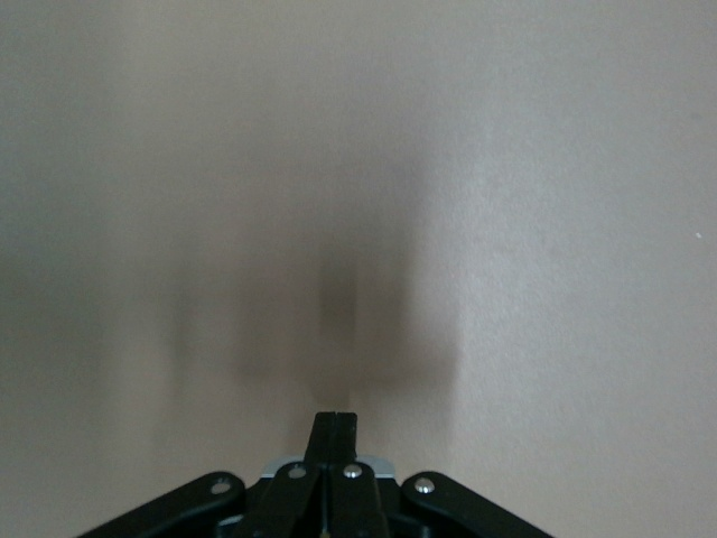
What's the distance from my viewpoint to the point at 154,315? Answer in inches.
Around 6.5 in.
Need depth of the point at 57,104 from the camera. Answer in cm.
Around 16.2 cm.
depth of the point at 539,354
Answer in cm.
Around 15.5 cm.
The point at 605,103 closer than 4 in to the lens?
No.
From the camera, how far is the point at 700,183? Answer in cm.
Around 14.4 cm.
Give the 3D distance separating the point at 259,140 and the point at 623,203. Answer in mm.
Around 129 mm.
